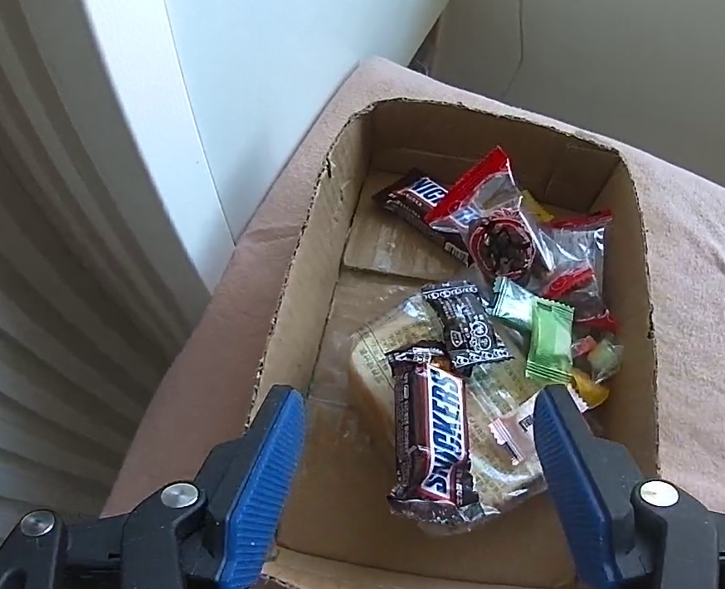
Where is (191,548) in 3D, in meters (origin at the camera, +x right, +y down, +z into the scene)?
(-0.029, 0.042, 0.073)

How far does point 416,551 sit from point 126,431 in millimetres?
372

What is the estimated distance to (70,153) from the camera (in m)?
0.213

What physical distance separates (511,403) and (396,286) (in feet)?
0.326

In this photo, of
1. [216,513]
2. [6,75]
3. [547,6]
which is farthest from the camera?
[547,6]

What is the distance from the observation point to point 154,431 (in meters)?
0.245

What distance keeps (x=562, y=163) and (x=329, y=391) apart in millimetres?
188

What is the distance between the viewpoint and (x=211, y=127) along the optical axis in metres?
0.246

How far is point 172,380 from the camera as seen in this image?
25.9 cm

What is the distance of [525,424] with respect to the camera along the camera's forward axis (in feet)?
0.683

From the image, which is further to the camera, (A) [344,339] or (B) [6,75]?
(A) [344,339]

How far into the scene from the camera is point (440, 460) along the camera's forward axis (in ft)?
0.612

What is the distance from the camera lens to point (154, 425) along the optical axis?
0.246 meters

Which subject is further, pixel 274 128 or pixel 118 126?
pixel 274 128

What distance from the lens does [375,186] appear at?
1.047 feet

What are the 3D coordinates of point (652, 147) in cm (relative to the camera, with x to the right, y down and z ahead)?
(50.1, -25.4, 75.7)

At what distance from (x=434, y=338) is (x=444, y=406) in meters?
0.039

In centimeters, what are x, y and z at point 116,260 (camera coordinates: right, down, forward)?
(-16.4, -2.1, 31.0)

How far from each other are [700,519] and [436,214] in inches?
8.72

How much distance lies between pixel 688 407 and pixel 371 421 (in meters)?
0.194

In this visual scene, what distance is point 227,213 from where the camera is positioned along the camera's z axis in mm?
290

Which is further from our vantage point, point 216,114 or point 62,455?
point 62,455

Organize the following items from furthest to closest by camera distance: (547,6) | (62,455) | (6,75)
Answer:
1. (547,6)
2. (62,455)
3. (6,75)
